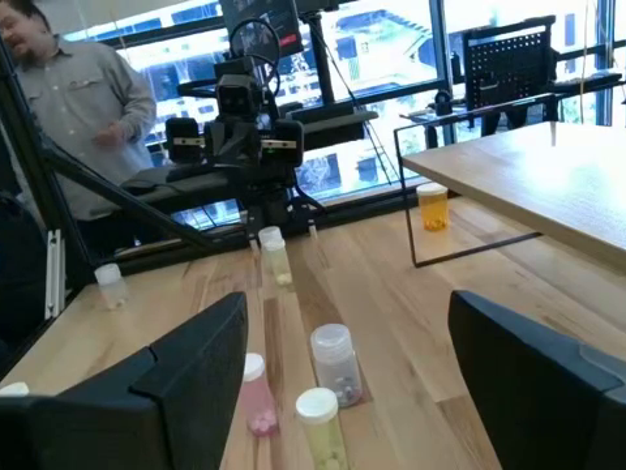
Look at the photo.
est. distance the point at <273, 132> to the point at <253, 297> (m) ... 0.23
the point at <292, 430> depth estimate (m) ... 0.33
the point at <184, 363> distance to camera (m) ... 0.07
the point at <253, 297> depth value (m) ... 0.56
